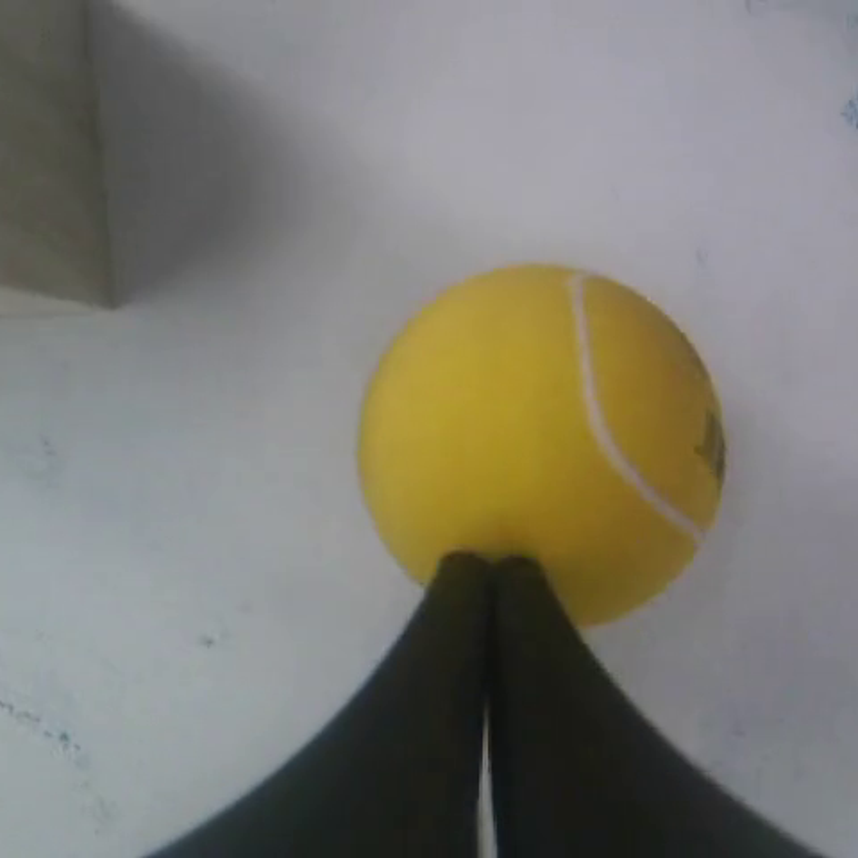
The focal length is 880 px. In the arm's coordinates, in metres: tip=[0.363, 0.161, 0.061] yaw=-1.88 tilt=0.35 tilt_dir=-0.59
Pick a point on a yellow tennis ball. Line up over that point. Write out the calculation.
Yellow tennis ball: at (542, 424)
Spot straight below the gripper: (455, 548)
Gap right in the image: about 0.008 m
Gap up in the image: about 0.027 m
Image right, in the arm's axes = (cos(yaw), sin(yaw)) = (cos(-1.88), sin(-1.88)) = (-0.304, -0.953)
Image up, in the arm's axes = (-sin(yaw), cos(yaw)) = (0.953, -0.304)
Move = gap right * image right + gap up * image up = 0.008 * (-0.304, -0.953) + 0.027 * (0.953, -0.304) = (0.023, -0.016) m
Goal = tip + move = (0.363, 0.161) + (0.023, -0.016) = (0.386, 0.145) m
Length of the move = sqrt(0.023^2 + (-0.016)^2) = 0.028 m
Lined up before moving (within 0.02 m)? 0.028 >= 0.02, so no
